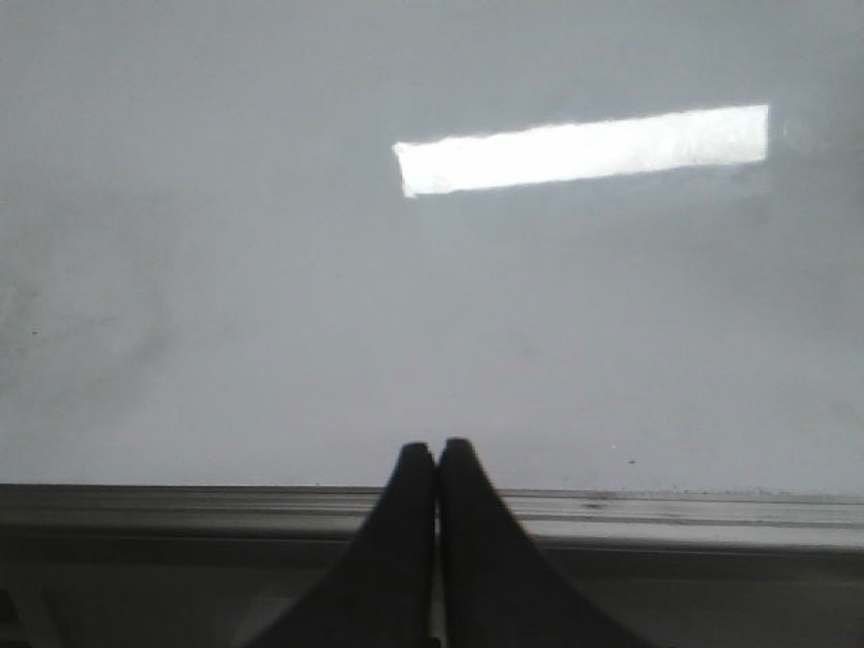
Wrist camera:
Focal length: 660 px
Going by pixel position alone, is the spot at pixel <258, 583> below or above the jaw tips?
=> below
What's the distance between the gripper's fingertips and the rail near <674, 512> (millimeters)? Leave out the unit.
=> 165
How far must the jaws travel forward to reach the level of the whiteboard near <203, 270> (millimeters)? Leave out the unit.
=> 198
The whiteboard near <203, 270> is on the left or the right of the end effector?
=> left
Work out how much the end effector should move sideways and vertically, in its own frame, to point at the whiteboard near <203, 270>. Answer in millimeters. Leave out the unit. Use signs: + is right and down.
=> (-107, 20)
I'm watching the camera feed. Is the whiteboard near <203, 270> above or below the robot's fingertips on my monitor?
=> above
